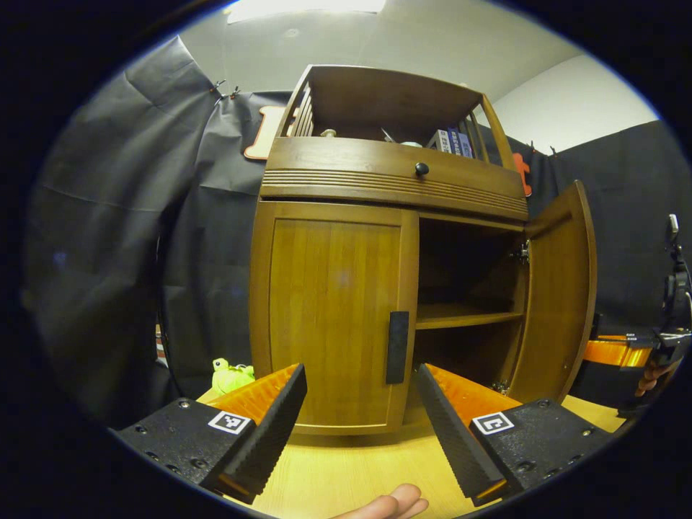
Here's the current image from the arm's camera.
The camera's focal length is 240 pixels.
[request] Give me the range from the camera to the wooden shoe cabinet at x=393, y=180.
[reply] Looks like 37.3 cm.
[request] Give me the range from the camera to the black vertical handle at x=397, y=346.
[reply] Looks like 31.9 cm.
[request] Give me the range from the camera to the green toy at x=231, y=375.
[reply] Looks like 38.9 cm.
